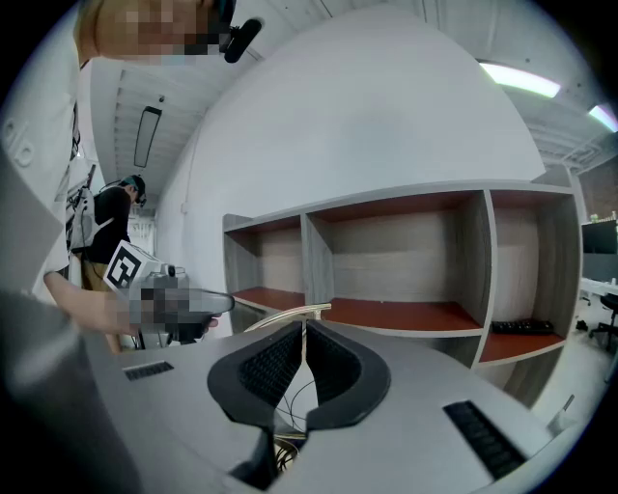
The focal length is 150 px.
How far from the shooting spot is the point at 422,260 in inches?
11.06

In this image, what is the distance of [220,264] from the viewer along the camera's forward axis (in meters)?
0.722

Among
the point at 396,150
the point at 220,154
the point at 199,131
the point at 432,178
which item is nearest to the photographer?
the point at 432,178

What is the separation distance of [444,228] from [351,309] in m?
0.279

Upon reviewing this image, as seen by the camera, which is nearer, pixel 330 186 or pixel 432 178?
pixel 432 178

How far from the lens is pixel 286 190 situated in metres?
0.482

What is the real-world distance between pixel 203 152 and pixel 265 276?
1243 mm

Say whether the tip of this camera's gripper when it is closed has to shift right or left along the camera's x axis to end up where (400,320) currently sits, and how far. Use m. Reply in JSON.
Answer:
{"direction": "right", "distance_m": 0.169}

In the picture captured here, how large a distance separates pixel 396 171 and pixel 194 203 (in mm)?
1320

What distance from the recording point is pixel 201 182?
0.910m

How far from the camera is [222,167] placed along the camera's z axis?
0.735m

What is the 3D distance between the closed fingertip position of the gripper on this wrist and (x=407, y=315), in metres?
0.241

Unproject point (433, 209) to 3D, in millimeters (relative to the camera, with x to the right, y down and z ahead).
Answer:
(272, -80, 259)

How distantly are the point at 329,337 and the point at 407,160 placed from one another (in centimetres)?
41.2

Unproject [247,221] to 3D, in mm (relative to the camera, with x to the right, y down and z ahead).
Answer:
(-231, -94, 522)

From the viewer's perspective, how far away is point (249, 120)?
623mm

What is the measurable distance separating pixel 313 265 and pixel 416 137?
0.417 metres

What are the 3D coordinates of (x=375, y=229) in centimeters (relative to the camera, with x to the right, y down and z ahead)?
(16.1, -4.2, 33.6)

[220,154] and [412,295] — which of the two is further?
[220,154]

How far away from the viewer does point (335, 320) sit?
25.3 centimetres

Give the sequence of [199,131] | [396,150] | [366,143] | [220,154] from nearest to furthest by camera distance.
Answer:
[396,150]
[366,143]
[220,154]
[199,131]

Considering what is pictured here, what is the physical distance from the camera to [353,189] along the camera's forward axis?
1.199ft

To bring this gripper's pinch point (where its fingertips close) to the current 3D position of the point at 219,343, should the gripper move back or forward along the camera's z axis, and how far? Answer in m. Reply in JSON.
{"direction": "back", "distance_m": 0.043}

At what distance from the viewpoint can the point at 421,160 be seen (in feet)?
0.895

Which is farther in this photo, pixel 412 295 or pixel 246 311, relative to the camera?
pixel 246 311

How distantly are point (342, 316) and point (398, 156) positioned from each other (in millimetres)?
401

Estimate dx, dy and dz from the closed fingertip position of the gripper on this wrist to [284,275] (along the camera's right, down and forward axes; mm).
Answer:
(-76, 45, 373)
